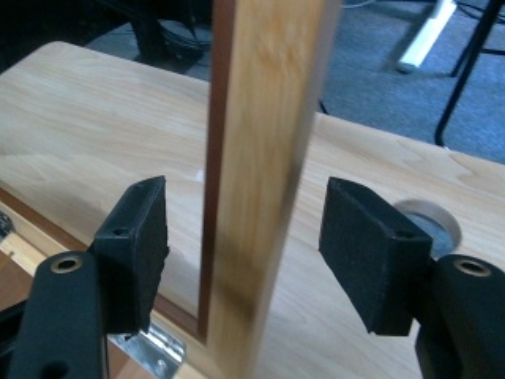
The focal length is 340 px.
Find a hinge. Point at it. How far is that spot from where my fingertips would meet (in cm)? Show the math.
Where the fingertips would meet: at (238, 209), depth ≈ 11.2 cm
Hinge: at (152, 348), depth ≈ 15.6 cm
Ahead = object depth - fingertip depth = 15.6 - 11.2 = 4.4 cm
Right of the fingertips ≈ -3.6 cm
Down from the fingertips ≈ 6.6 cm
Straight-line distance = √(ahead² + right² + down²) = √(4.4² + (-3.6)² + 6.6²) = 8.7 cm
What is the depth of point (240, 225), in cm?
9.9
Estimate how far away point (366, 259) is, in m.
0.077
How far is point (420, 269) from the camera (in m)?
0.070
